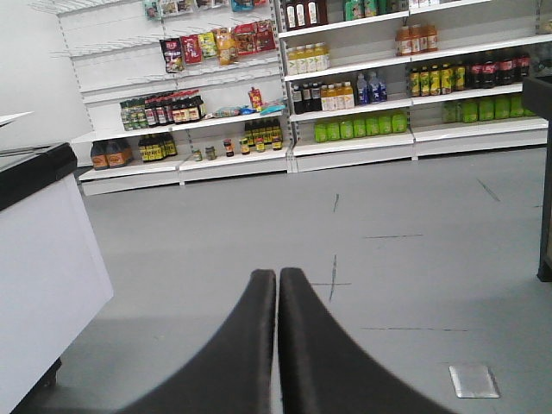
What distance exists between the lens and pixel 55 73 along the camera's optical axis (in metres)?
3.668

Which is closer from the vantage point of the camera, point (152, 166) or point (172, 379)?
point (172, 379)

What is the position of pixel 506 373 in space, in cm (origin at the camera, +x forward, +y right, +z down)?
(122.9, 65.9, 51.1)

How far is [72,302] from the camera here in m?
1.191

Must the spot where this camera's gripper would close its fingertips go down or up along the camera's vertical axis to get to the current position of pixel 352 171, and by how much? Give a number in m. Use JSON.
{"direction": "up", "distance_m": 0.197}

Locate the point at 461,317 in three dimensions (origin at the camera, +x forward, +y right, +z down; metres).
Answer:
(1.472, 0.634, 0.423)

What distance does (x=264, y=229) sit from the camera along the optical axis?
2.379 metres

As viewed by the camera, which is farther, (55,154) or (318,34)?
(318,34)

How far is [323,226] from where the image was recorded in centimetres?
230.5

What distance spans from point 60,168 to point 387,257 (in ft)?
4.453

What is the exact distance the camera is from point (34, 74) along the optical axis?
369.8 cm

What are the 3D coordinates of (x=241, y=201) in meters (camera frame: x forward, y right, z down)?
(2.850, -0.234, 0.047)

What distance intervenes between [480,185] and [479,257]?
2.719 ft

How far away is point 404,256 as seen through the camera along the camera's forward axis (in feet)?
6.203

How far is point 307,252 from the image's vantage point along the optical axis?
2.064 m

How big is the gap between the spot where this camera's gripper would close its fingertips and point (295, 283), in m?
0.017

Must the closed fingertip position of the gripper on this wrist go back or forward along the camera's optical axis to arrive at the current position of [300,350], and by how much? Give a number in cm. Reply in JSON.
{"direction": "back", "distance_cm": 4.2}

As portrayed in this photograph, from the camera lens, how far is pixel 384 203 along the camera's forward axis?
2464mm

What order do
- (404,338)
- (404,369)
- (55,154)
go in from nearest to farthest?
(55,154) → (404,369) → (404,338)

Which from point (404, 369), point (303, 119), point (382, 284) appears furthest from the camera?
point (303, 119)

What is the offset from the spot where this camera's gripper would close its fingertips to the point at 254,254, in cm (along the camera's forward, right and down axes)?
(201.0, -10.5, 26.9)

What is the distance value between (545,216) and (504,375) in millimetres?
608

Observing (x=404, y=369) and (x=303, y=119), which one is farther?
(x=303, y=119)

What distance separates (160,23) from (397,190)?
2241mm

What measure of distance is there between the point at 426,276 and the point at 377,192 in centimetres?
95.2

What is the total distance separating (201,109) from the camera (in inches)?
133.73

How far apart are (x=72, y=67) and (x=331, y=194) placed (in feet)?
8.212
